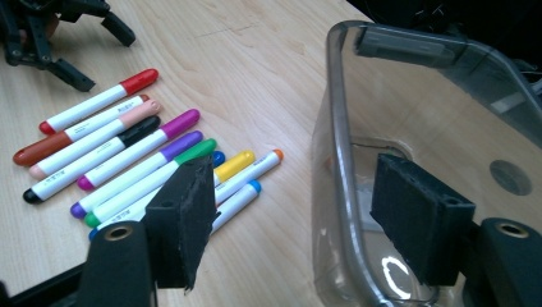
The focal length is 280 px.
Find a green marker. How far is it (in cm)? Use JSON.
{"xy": [128, 197], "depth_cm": 24.5}
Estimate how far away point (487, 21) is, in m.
1.510
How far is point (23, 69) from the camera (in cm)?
32.7
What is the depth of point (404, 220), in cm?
8.4
